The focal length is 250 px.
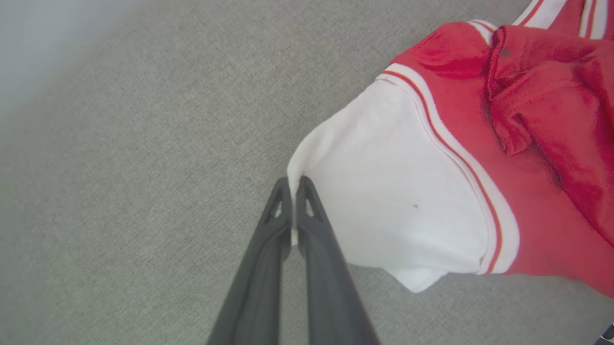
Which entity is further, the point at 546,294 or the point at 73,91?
the point at 73,91

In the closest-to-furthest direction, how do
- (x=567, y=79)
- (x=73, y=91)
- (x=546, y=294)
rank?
1. (x=567, y=79)
2. (x=546, y=294)
3. (x=73, y=91)

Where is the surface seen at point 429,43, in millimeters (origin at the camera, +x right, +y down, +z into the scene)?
(88, -93, 173)

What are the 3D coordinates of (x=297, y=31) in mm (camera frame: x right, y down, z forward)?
(-7, -122, 208)

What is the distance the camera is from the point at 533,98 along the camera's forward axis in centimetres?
14.7

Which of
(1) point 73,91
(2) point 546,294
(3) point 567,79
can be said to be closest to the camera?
(3) point 567,79

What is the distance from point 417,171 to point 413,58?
3.24 inches

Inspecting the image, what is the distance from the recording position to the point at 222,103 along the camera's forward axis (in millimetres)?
203

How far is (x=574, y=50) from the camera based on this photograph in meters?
0.15

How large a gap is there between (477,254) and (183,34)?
0.30 metres

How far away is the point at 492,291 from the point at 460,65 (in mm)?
164

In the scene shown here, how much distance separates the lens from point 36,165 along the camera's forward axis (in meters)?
0.22

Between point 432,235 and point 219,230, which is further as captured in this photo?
point 219,230

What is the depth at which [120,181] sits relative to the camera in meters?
0.20

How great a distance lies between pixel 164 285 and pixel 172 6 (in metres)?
0.26

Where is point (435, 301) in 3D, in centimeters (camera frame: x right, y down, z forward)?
(9.1, 9.2, 17.5)

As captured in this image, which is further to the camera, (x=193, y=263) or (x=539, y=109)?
(x=193, y=263)

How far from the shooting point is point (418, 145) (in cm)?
16.7

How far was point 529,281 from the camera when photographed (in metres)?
0.18

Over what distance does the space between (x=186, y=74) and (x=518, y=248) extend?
28.4cm

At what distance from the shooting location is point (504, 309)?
6.91 inches

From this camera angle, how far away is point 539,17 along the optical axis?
0.629 ft

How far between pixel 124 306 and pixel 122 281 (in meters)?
0.02
